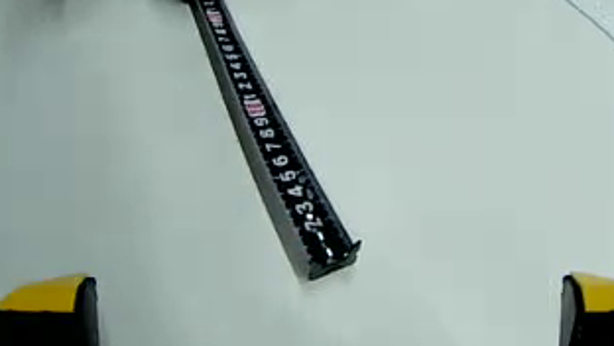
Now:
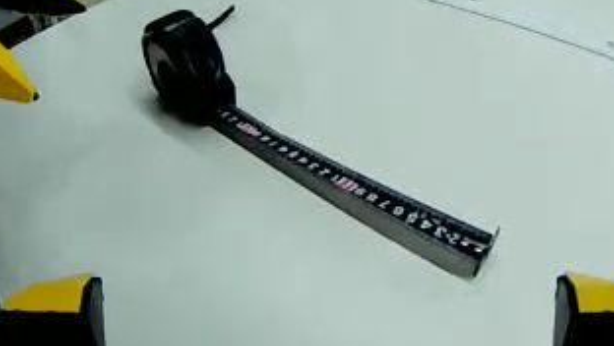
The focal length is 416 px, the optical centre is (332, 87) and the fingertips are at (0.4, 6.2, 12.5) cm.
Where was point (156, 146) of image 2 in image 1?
[133, 5]
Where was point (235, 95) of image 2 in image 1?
out of view
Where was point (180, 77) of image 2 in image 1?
out of view
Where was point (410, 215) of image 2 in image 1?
[289, 171]
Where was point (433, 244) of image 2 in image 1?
[288, 219]
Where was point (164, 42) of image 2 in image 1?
out of view
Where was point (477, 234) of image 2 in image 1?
[340, 234]
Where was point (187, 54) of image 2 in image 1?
out of view
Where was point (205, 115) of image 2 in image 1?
out of view
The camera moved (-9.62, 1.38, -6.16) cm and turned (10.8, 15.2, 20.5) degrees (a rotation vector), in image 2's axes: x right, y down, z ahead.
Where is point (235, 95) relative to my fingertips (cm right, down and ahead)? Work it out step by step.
Match in image 1: out of view, so can't triangulate
Estimated depth ≈ 35.2 cm
Right of the camera ≈ -8.4 cm
Down from the camera ≈ 0.7 cm
Offset = (right, down, depth) - fingertips = (-8.4, 0.7, 35.2) - (0.4, 6.2, 12.5) = (-8.8, -5.5, 22.7) cm
Between the fingers? no
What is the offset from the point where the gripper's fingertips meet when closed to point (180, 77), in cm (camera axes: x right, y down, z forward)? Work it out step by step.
Match in image 1: out of view, so can't triangulate
Estimated depth ≈ 32.3 cm
Right of the camera ≈ -12.4 cm
Down from the camera ≈ -0.8 cm
Offset = (right, down, depth) - fingertips = (-12.4, -0.8, 32.3) - (0.4, 6.2, 12.5) = (-12.8, -7.0, 19.8) cm
Between the fingers? no
